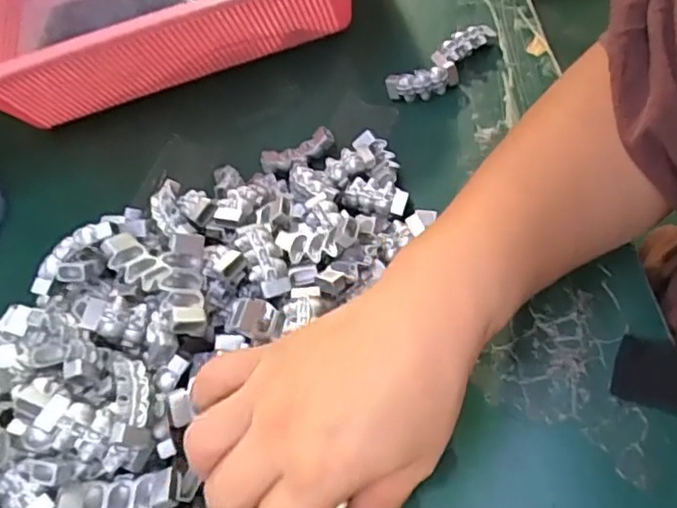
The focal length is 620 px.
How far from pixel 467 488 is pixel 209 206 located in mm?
199

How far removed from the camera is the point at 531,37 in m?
0.419

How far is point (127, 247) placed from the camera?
345mm

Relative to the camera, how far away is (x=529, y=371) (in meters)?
0.316

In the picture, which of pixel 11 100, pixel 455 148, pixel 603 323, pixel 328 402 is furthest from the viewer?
pixel 11 100

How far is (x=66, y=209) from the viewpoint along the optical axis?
0.456 m

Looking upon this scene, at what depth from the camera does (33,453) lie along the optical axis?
30.6 centimetres

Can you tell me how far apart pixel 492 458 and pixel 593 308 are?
94 millimetres

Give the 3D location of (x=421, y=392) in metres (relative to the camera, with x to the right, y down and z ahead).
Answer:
(0.033, 0.052, 0.239)

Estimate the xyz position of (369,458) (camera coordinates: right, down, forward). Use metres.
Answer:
(0.013, 0.074, 0.234)

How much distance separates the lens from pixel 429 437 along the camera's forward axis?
0.241 m

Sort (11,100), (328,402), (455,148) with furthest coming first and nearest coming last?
(11,100)
(455,148)
(328,402)

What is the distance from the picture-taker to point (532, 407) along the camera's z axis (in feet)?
1.012

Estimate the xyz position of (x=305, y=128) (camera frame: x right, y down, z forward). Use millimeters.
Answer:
(-20, -88, 435)

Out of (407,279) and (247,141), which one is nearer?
(407,279)

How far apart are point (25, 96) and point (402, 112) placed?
247 mm

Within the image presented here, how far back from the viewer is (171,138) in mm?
462

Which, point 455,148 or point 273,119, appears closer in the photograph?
point 455,148

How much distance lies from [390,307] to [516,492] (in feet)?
0.388

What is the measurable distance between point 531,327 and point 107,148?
32.5cm

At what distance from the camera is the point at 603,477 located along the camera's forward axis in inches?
11.20

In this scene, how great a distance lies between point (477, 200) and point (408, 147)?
5.01 inches
